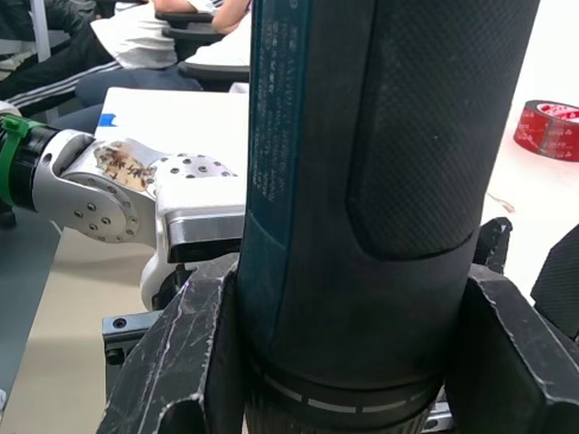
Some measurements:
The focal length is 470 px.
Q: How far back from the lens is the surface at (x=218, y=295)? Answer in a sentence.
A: The surface at (x=218, y=295) is at a depth of 7.4 cm.
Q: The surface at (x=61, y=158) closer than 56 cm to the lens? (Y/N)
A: Y
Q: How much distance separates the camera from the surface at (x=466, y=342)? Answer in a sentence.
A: Looking through the camera, the surface at (x=466, y=342) is about 7.5 cm away.
